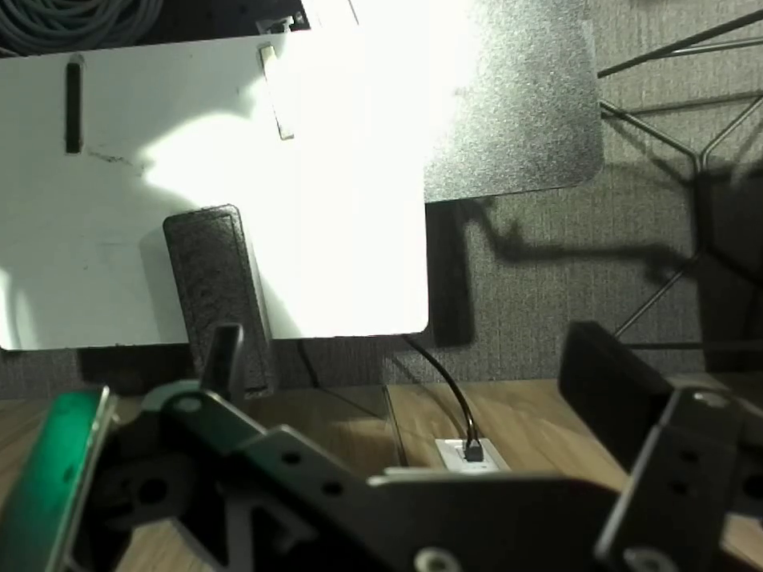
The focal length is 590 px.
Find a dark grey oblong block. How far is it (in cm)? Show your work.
Position in the image: (209, 271)
Edge pixels: (182, 313), (263, 295)
Size in the image = sqrt((263 - 182)**2 + (313 - 295)**2) = 83 px
Real size ~ 5.2 cm
Distance = focal length * real size / size in the image = 590 * 5.2 / 83 = 37.0 cm
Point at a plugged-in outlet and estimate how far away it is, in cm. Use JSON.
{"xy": [468, 457], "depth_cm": 83.9}
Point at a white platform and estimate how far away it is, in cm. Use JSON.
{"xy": [53, 235], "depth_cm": 40.0}
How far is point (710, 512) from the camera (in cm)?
8.0
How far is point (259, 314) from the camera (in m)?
0.366
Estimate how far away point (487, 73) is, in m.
0.418
